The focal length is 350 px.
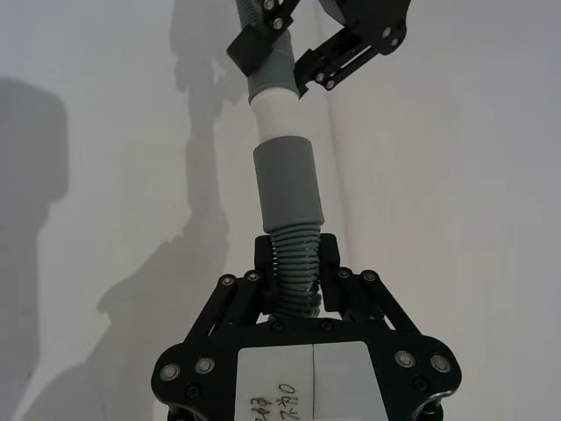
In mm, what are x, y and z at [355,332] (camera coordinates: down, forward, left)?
(43, 120, -26)

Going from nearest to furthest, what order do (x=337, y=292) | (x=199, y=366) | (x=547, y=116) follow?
(x=199, y=366) → (x=337, y=292) → (x=547, y=116)

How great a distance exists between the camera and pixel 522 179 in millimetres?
393

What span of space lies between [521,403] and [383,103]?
1.243 ft

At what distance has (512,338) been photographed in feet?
1.26

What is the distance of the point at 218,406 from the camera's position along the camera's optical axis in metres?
0.10

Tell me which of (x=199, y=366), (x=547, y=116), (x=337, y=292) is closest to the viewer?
(x=199, y=366)

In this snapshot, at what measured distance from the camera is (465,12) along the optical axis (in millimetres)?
428

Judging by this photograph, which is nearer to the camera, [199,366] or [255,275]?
[199,366]

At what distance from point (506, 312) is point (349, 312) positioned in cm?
34.1

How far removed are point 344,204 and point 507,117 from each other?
22.0cm

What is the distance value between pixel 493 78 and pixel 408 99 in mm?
99

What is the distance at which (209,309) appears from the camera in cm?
14.4

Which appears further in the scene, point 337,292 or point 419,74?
point 419,74

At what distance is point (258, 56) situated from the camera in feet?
0.56

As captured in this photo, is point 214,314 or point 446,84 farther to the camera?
point 446,84

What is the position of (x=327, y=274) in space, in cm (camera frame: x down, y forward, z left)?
(2.9, 15.6, -2.0)

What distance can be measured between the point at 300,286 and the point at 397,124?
340mm

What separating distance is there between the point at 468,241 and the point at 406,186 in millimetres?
98

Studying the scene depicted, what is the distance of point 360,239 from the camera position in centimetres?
40.6

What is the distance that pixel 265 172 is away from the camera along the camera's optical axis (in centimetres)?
16.8

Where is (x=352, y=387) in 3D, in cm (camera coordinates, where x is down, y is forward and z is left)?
(5.3, 10.2, -2.1)

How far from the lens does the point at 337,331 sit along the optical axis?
0.396 ft
